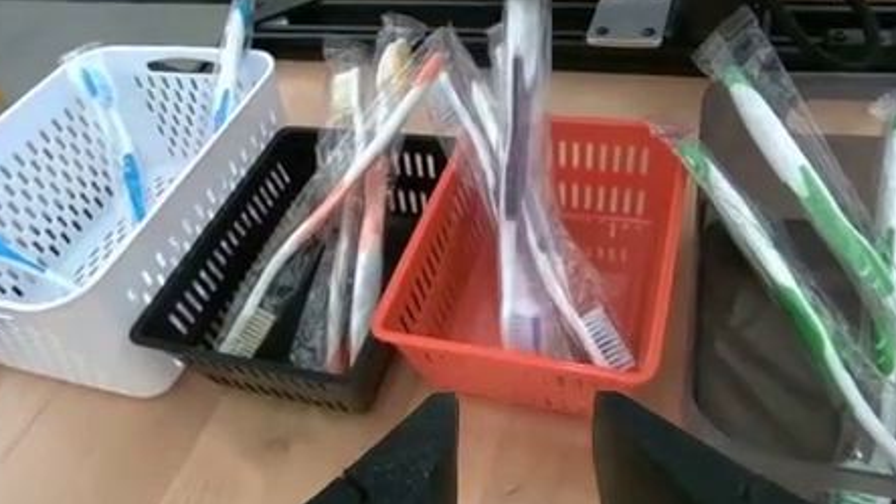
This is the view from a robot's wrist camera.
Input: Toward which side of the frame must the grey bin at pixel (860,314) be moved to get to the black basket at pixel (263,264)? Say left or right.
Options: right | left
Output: left
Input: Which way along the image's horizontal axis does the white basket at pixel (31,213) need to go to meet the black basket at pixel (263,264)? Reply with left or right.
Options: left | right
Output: right
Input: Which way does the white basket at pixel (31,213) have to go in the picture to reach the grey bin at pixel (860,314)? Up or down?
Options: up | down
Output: down
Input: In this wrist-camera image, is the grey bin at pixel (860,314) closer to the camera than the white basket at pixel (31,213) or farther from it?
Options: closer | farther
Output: closer
